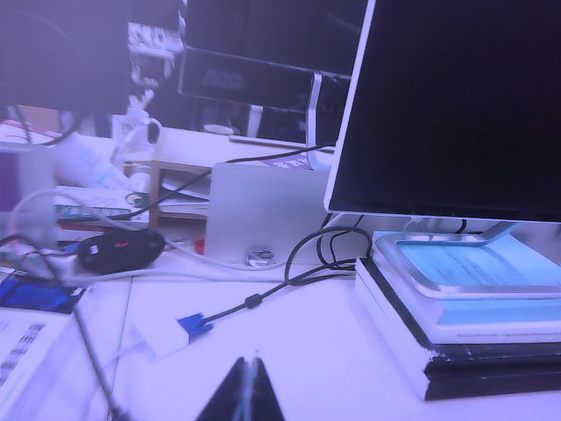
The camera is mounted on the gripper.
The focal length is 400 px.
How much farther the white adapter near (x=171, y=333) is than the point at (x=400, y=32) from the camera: 78 mm.
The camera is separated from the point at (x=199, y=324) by 472 mm.
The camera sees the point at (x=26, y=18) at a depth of 520 mm.
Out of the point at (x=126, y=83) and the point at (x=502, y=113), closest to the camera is the point at (x=502, y=113).
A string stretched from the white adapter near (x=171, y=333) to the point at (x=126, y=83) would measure 373 mm.
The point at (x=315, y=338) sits 502 mm from the camera.
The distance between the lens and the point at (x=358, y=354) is 491 mm.
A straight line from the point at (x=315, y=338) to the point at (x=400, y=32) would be 359 mm long.
